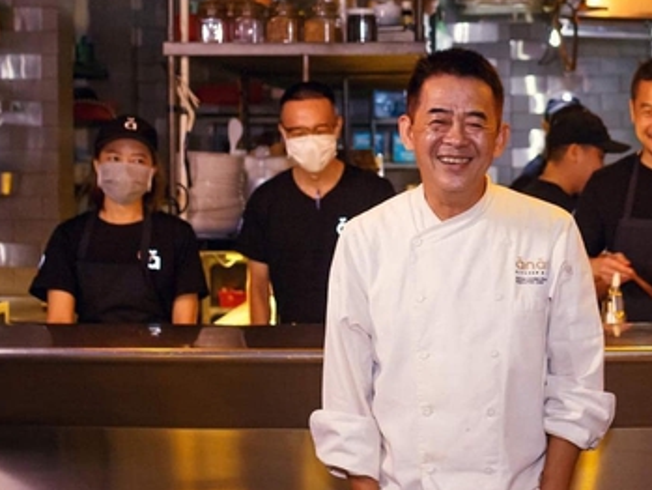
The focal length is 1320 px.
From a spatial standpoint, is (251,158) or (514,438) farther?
(251,158)

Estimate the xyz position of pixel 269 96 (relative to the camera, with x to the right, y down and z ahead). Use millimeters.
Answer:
(-337, -898, 8018)

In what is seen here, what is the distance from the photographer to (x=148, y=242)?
12.1 feet

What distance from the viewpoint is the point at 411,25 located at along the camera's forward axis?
504 cm

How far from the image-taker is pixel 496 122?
209 cm

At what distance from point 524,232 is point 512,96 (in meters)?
6.82

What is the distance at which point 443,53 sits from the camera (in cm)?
211

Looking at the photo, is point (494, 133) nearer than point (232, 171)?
Yes

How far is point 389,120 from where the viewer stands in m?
8.41

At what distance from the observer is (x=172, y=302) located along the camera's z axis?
12.3ft

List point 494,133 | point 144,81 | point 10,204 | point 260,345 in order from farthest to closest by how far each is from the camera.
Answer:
point 144,81, point 10,204, point 260,345, point 494,133

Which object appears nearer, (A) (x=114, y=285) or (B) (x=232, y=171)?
(A) (x=114, y=285)

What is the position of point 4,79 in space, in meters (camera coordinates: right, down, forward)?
(-1.71, -0.88, 7.19)

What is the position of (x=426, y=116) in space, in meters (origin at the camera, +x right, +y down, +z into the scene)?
(0.16, -0.20, 2.07)

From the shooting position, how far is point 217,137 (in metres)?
8.35

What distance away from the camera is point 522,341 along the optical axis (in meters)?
2.06

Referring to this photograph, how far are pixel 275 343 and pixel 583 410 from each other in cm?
84

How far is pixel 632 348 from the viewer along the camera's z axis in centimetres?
261

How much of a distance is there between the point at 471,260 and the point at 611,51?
6835 millimetres

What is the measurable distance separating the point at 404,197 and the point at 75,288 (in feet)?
5.69

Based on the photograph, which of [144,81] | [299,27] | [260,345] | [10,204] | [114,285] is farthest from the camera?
[144,81]

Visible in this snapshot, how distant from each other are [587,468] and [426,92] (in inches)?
42.2

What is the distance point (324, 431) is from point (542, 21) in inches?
274
